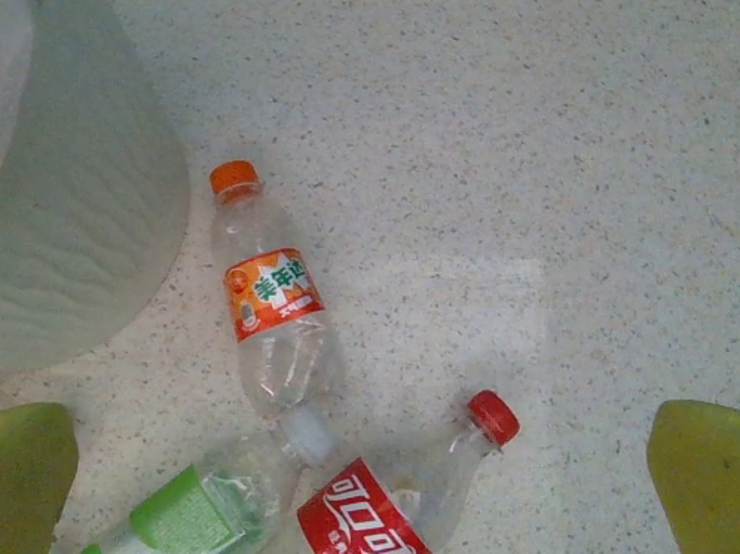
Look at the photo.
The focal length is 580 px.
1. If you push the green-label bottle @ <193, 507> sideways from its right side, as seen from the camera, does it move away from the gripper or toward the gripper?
away from the gripper
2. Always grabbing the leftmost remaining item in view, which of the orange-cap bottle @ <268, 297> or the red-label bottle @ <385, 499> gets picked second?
the red-label bottle
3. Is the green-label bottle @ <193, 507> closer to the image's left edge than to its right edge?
yes
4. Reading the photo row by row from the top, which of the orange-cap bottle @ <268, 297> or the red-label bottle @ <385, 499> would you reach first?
the orange-cap bottle
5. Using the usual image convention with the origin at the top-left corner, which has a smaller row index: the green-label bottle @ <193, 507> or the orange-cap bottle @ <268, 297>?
the orange-cap bottle
